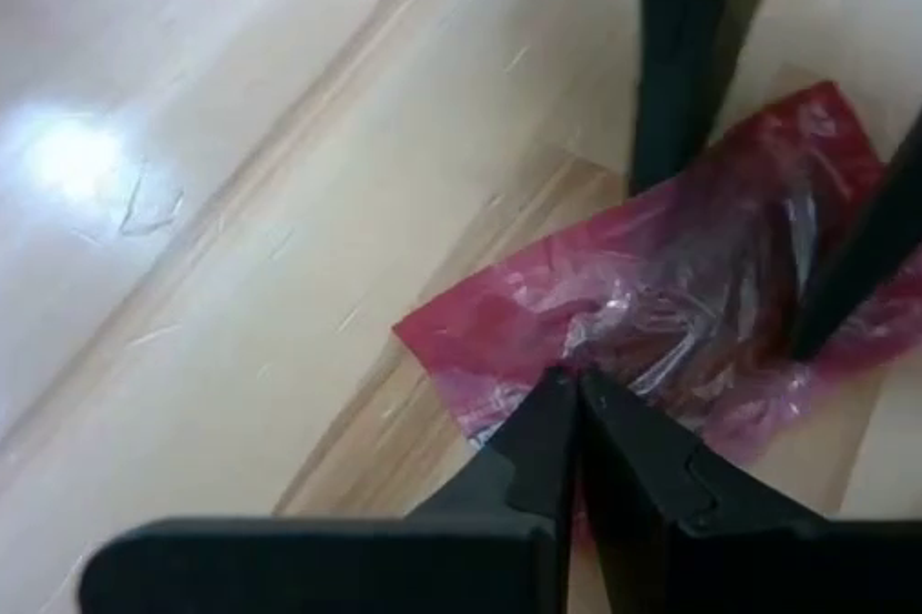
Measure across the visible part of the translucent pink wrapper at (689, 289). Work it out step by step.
Physical size ≈ 5.4 cm
Edge pixels: (636, 197), (772, 434)
Apparent size = √((772 - 636)² + (434 - 197)²) = 273 px
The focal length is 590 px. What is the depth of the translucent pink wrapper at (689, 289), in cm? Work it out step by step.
Distance from the camera = focal length · physical size / apparent size = 590 · 5.4 / 273 = 11.7 cm
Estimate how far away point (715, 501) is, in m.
0.061
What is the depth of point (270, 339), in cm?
11.9
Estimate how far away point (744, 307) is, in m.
0.114
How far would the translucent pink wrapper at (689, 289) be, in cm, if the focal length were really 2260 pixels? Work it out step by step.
Distance from the camera = focal length · physical size / apparent size = 2260 · 5.4 / 273 = 44.7 cm
